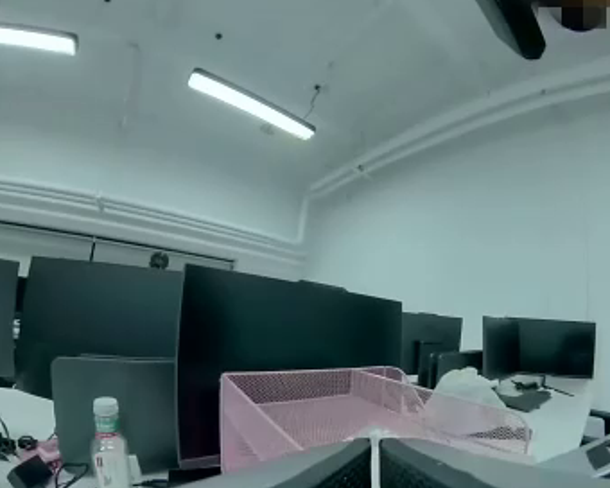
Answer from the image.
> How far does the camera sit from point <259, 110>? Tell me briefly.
The depth is 2.27m.
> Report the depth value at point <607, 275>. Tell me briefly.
Somewhere near 1.03m.
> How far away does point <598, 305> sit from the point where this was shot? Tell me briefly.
1.03m or so.
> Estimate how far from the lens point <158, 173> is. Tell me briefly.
That's 2.85m.
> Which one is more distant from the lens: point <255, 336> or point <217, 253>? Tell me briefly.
I think point <217, 253>.
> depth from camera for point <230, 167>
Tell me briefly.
Roughly 3.26m.
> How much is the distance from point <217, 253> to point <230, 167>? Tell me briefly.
Around 1.00m, point to point.
